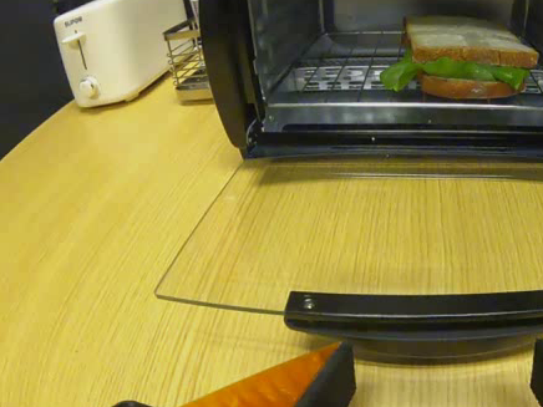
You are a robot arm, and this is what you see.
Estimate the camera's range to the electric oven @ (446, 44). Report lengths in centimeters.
24.0 centimeters
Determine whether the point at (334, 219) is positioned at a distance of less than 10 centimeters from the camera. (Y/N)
N
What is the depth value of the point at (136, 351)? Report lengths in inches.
8.3 inches
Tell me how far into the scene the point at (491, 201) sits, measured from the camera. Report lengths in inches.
9.2 inches
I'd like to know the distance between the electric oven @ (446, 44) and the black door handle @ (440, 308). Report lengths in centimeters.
20.6 centimeters
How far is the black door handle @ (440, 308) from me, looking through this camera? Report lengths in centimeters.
15.5 centimeters
